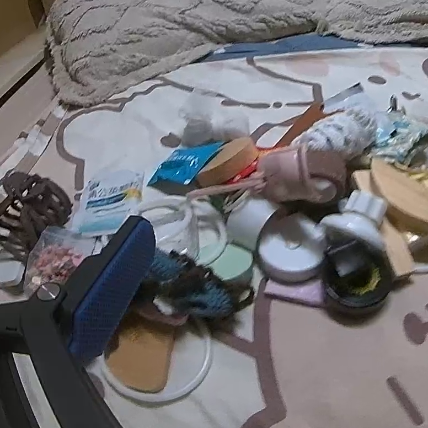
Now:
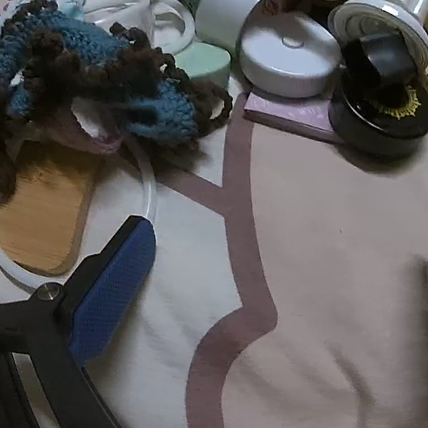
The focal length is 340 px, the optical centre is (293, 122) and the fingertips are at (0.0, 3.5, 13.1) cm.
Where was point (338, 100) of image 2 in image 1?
[324, 283]
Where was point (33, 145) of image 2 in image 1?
[128, 318]
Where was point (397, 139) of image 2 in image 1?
[362, 307]
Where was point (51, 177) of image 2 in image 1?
[144, 337]
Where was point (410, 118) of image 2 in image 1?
[370, 292]
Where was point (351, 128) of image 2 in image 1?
[332, 302]
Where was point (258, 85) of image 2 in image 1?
[272, 275]
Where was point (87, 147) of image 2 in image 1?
[166, 321]
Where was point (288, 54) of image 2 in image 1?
[289, 255]
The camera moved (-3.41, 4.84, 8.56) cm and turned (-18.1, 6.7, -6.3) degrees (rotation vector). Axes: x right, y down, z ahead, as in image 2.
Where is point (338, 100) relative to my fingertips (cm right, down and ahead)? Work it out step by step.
Same point in image 1: (324, 283)
Lens distortion: noticeable, but triangulation still works here
With the camera's turn undone = (324, 283) rotated by (18.1, -6.7, 6.3) degrees = (272, 165)
Disparity in x = 272 − 338 = -66 px
Pixels from centre = 272 − 293 = -21 px
Depth = (focal length × move right − pixels from centre × move ahead) ÷ disparity = (340 × (-3.41) − (-21) × 8.56) ÷ (-66) = (-1159.4 − (-179.76)) ÷ (-66) = -979.64 ÷ (-66) = 14.8 cm
Right of the camera = (x − centre x) × depth ÷ focal length = (338 − 293) × 14.8 ÷ 340 = 2.0 cm
Down from the camera = (y − centre y) × depth ÷ focal length = (100 − 122) × 14.8 ÷ 340 = -1.0 cm
From the fingertips = (right, down, depth) − fingertips = (2.0, -1.0, 14.8) − (0.0, 3.5, 13.1) = (2.0, -4.5, 1.7) cm
If I closed now, would that point be between the fingertips? no
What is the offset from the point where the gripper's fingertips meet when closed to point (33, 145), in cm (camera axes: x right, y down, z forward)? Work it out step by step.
Same point in image 1: (128, 318)
Lens distortion: noticeable, but triangulation still works here
With the camera's turn undone = (128, 318) rotated by (18.1, -6.7, 6.3) degrees = (84, 182)
Disparity in x = 84 − 33 = 51 px
Pixels from centre = 84 − 293 = -209 px
Depth = (focal length × move right − pixels from centre × move ahead) ÷ disparity = (340 × (-3.41) − (-209) × 8.56) ÷ 51 = (-1159.4 − (-1789.04)) ÷ 51 = 629.64 ÷ 51 = 12.3 cm
Right of the camera ≈ -12.0 cm
Down from the camera ≈ 1.1 cm
From the fingertips = (right, down, depth) − fingertips = (-12.0, 1.1, 12.3) − (0.0, 3.5, 13.1) = (-12.0, -2.4, -0.8) cm
If I closed now, would that point be between the fingertips? no
